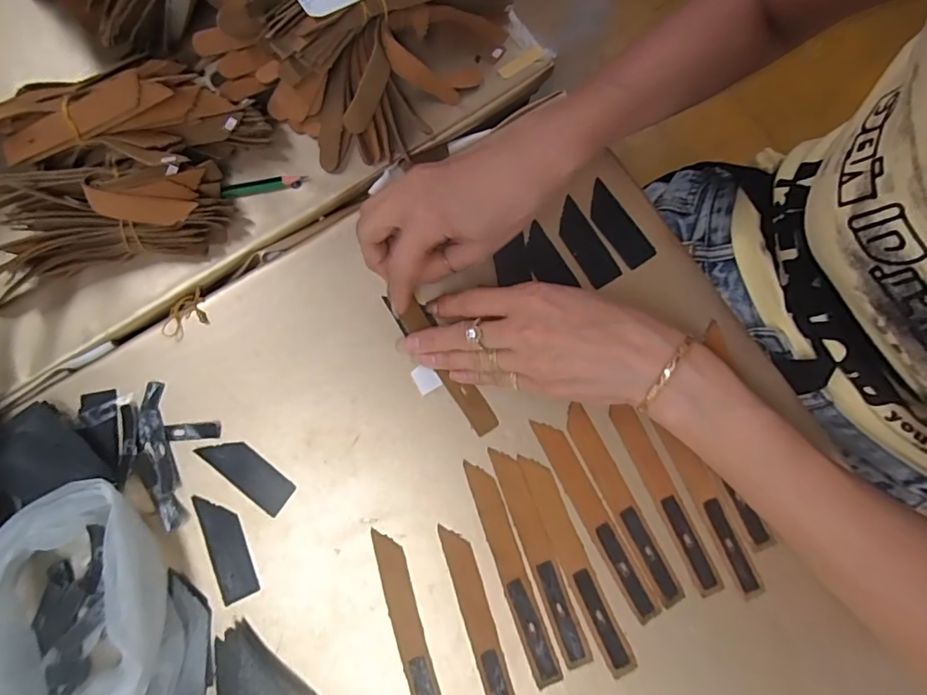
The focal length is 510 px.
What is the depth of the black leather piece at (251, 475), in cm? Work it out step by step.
Endpoints: (196, 447), (277, 515)
Actual size ≈ 6.7 cm
Size in the image = √((277 - 196)² + (515 - 447)²) = 106 px
Distance = focal length × actual size / size in the image = 510 × 6.7 / 106 = 32.2 cm
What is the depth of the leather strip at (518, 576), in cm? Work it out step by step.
Endpoints: (474, 465), (552, 684)
Actual size ≈ 14.1 cm
Size in the image = √((552 - 474)² + (684 - 465)²) = 232 px
Distance = focal length × actual size / size in the image = 510 × 14.1 / 232 = 31.0 cm
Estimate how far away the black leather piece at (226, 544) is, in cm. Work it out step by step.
Endpoints: (201, 497), (233, 604)
Actual size ≈ 6.9 cm
Size in the image = √((233 - 201)² + (604 - 497)²) = 112 px
Distance = focal length × actual size / size in the image = 510 × 6.9 / 112 = 31.4 cm
